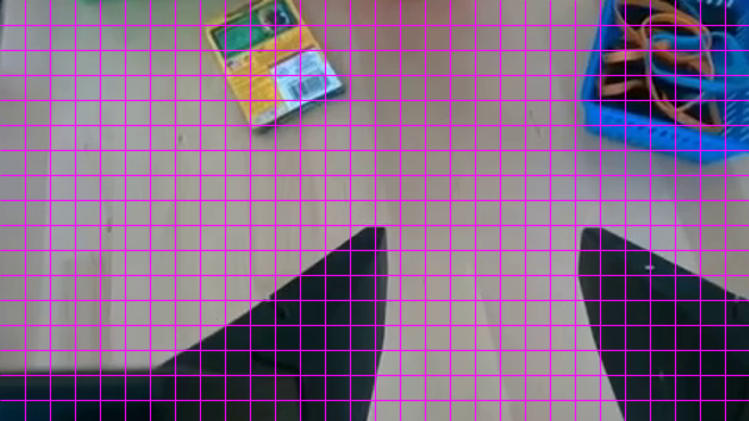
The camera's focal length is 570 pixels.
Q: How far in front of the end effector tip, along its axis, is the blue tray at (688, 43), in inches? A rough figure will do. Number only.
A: 11
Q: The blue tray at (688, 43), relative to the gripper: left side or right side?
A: right
